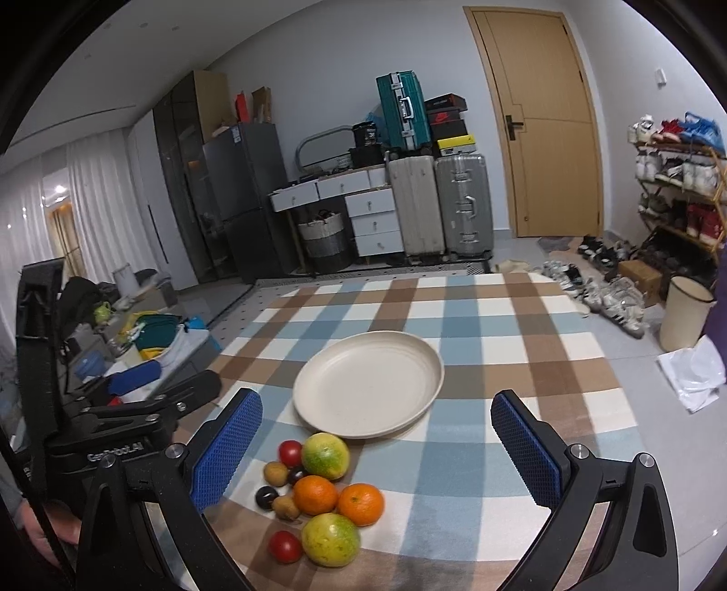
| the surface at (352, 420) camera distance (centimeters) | 31.9 |
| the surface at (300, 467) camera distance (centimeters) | 25.0 |
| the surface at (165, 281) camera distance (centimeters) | 150.5 |
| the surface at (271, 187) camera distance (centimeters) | 212.5 |
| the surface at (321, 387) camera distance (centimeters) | 38.0 |
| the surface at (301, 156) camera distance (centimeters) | 218.3 |
